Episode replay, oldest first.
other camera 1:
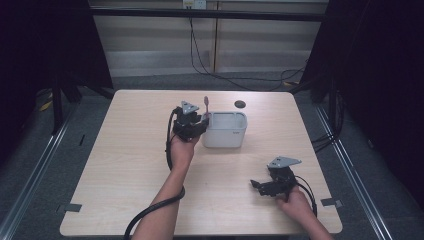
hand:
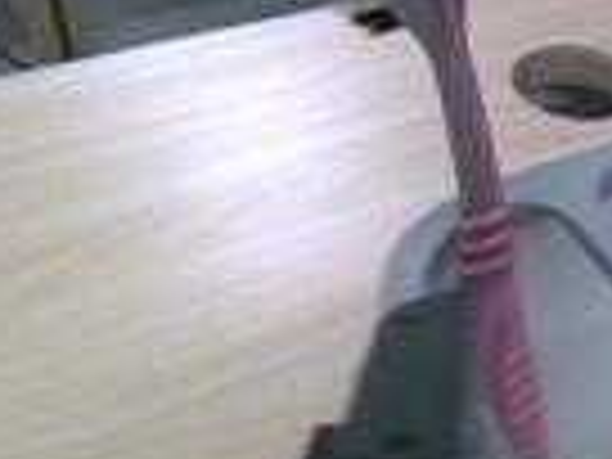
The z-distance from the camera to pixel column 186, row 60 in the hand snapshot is 38.1 centimetres.
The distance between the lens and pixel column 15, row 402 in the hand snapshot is 26.6 centimetres.
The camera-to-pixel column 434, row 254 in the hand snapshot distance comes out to 12.6 centimetres.
